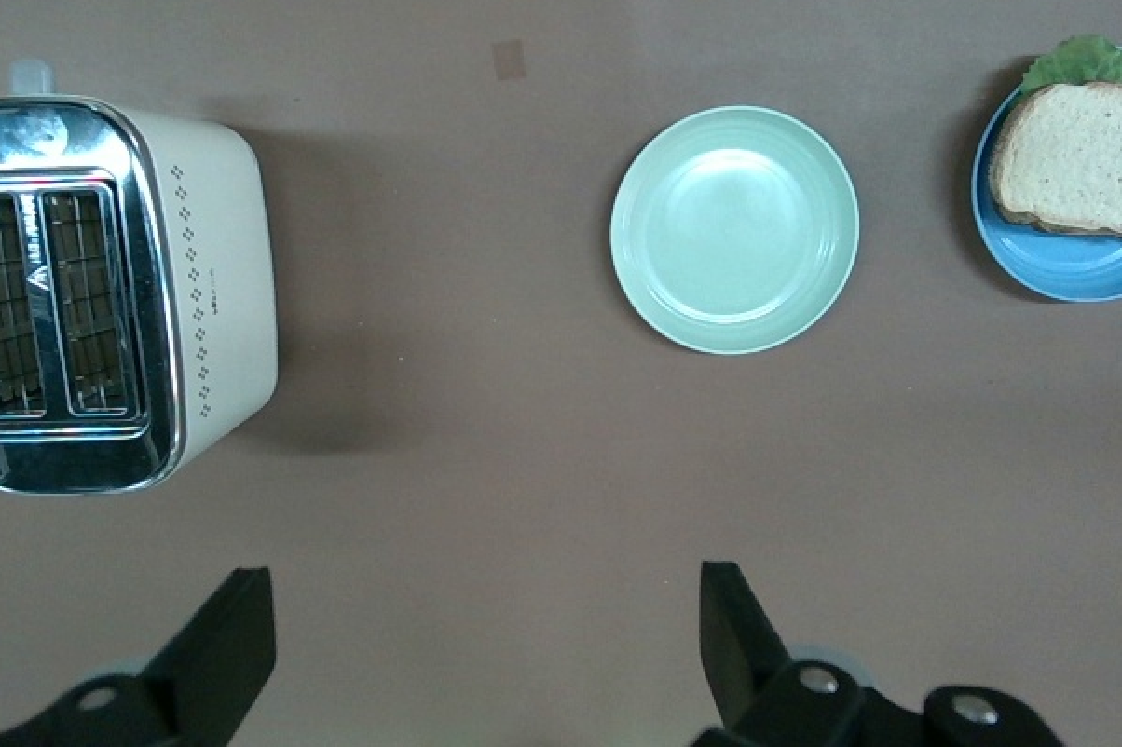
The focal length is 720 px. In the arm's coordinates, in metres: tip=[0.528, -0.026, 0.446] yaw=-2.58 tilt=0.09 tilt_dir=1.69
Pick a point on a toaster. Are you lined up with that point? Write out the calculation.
Toaster: at (107, 280)
Going straight down, the gripper lands at: (546, 289)
Offset right in the picture: about -0.283 m
Offset up in the picture: about 0.033 m
Picture right, in the arm's axes = (cos(yaw), sin(yaw)) = (cos(-2.58), sin(-2.58)) = (-0.846, -0.533)
Picture up, in the arm's axes = (-sin(yaw), cos(yaw)) = (0.533, -0.846)
Move = offset right * picture right + offset up * picture up = -0.283 * (-0.846, -0.533) + 0.033 * (0.533, -0.846) = (0.257, 0.123) m
Target = tip + move = (0.528, -0.026) + (0.257, 0.123) = (0.785, 0.097) m
Length of the move = sqrt(0.257^2 + 0.123^2) = 0.285 m
Lined up (within 0.02 m)? 0.285 >= 0.02, so no
